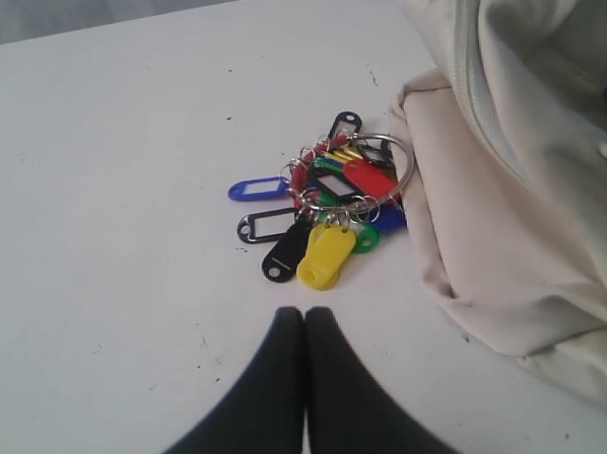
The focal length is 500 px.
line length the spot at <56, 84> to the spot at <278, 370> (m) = 0.565
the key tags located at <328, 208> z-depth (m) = 0.315
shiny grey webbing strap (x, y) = Not in view.
